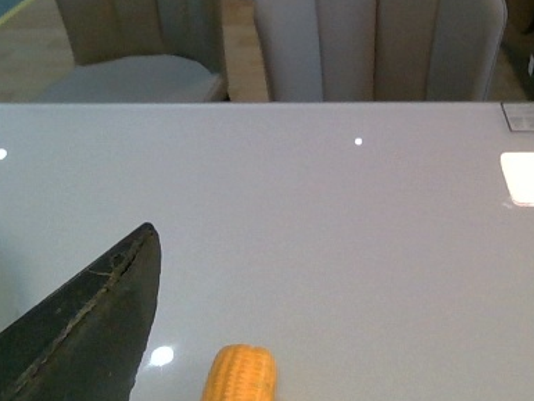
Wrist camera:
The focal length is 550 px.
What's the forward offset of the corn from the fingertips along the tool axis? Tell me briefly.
About 0.153 m, forward only.
